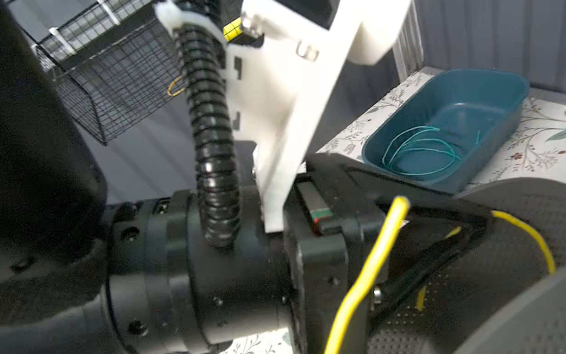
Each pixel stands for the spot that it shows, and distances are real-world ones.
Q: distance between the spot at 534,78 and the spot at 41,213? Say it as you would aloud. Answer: six hundred eighty-six millimetres
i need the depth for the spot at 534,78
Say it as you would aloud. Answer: five hundred sixteen millimetres
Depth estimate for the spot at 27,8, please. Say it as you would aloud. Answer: four hundred seventy-six millimetres
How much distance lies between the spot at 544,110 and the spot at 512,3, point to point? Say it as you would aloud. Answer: one hundred seventy-three millimetres
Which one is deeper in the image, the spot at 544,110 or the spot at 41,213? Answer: the spot at 544,110
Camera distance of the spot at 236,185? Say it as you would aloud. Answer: ninety millimetres
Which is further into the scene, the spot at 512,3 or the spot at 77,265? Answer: the spot at 512,3
